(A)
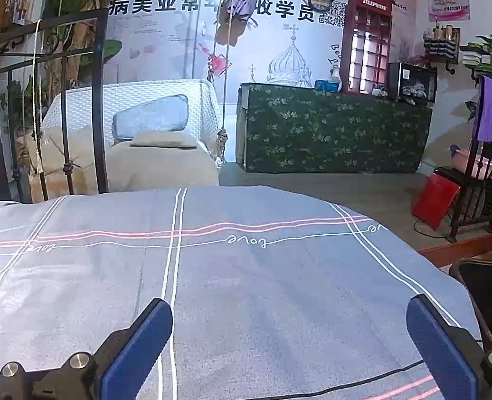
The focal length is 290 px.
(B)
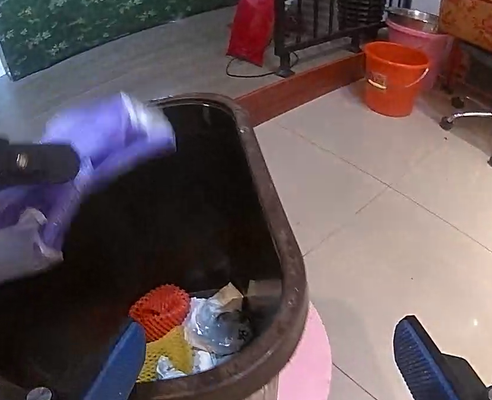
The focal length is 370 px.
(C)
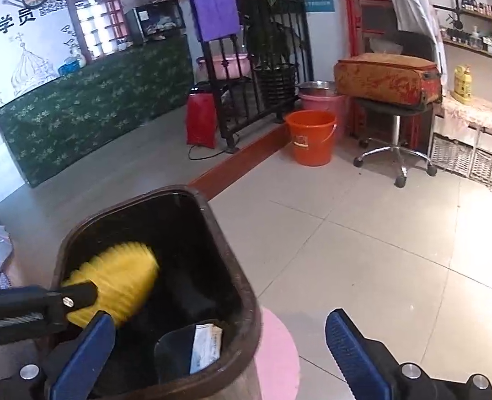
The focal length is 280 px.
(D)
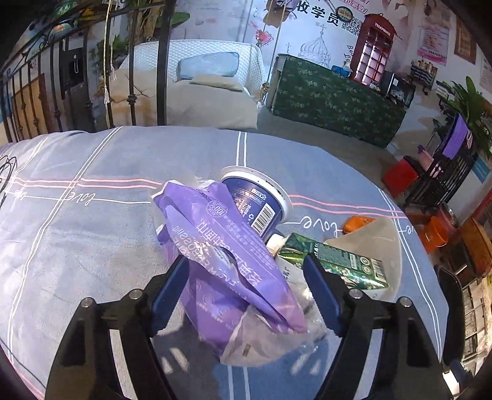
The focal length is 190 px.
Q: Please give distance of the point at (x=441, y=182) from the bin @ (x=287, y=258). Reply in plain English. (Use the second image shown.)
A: It's about 3.6 ft.
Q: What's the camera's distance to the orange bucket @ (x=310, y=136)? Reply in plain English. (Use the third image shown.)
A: It's about 4.7 ft away.
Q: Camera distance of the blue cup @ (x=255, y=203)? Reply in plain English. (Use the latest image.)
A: 0.6 ft, roughly.
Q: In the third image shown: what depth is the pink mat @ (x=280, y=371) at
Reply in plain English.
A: It's 1.3 ft away.
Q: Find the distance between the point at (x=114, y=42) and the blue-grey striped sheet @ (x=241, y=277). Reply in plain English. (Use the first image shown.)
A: Close to 8.4 ft.
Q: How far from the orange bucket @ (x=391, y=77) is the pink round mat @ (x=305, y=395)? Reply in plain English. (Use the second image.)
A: Around 4.1 ft, point to point.
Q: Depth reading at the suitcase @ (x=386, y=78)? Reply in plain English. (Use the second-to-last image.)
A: Approximately 3.5 ft.
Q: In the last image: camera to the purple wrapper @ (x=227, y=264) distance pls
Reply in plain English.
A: 0.4 ft, roughly.
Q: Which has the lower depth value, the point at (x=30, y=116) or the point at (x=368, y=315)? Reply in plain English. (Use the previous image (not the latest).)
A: Closer: the point at (x=368, y=315)
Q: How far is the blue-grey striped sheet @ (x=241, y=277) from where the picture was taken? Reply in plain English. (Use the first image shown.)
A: Roughly 1.2 ft from the viewpoint.
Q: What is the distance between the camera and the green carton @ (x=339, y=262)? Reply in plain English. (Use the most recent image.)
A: Its depth is about 0.5 ft.
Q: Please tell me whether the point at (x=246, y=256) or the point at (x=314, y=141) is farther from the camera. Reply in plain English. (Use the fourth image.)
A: The point at (x=314, y=141) lies farther out.
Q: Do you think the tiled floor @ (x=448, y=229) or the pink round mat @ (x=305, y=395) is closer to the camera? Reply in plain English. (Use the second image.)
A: The pink round mat is closer to the camera.
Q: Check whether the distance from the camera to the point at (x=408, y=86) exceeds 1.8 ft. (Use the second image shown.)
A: Yes.
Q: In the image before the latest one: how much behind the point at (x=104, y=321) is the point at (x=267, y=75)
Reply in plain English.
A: That's about 5.4 ft.
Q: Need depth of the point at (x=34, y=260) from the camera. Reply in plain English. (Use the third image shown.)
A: About 3.4 ft.
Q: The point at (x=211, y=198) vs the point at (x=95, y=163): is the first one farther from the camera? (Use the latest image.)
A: No.
